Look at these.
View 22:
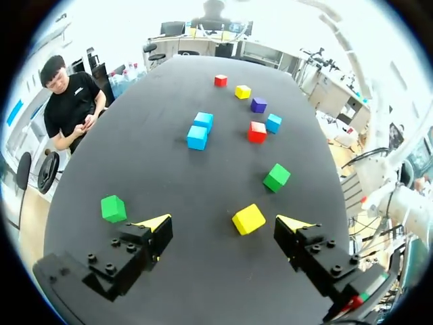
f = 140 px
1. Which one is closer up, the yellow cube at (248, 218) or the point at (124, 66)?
Of the point at (124, 66) and the yellow cube at (248, 218), the one nearer the lens is the yellow cube at (248, 218).
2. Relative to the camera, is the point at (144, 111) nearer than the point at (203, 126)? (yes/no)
No.
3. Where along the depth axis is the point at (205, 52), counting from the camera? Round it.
The range from the camera to the point at (205, 52) is 228 cm.
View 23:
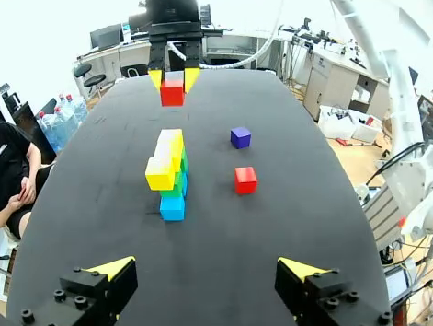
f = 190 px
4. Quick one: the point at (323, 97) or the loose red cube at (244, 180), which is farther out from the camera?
Of the loose red cube at (244, 180) and the point at (323, 97), the one farther from the camera is the point at (323, 97).
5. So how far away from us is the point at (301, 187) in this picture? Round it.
Looking through the camera, the point at (301, 187) is about 32 cm away.
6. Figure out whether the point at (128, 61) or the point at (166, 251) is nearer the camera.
Of the point at (166, 251) and the point at (128, 61), nearest the camera position is the point at (166, 251).
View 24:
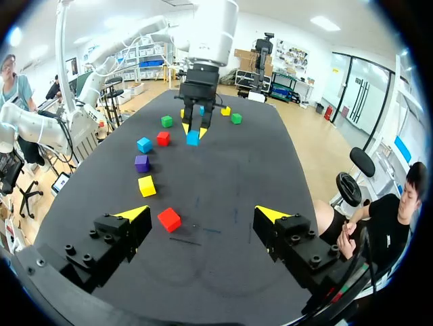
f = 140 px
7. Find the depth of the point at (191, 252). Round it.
The photo places the point at (191, 252) at a depth of 21 cm.
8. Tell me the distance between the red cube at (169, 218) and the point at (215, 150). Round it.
The real-world distance between the red cube at (169, 218) and the point at (215, 150) is approximately 25 cm.
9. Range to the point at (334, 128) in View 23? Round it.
In camera coordinates, the point at (334, 128) in View 23 has a depth of 171 cm.
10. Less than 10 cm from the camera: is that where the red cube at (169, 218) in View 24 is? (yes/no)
No.
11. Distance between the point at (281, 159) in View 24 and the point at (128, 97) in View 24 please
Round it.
Measured in 3D, the distance from the point at (281, 159) in View 24 to the point at (128, 97) in View 24 is 328 cm.
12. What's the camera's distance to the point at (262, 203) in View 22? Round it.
Judging by eye, the point at (262, 203) in View 22 is 22 cm from the camera.
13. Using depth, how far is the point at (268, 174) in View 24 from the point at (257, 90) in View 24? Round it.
From the point at (268, 174) in View 24 to the point at (257, 90) in View 24 it is 251 cm.
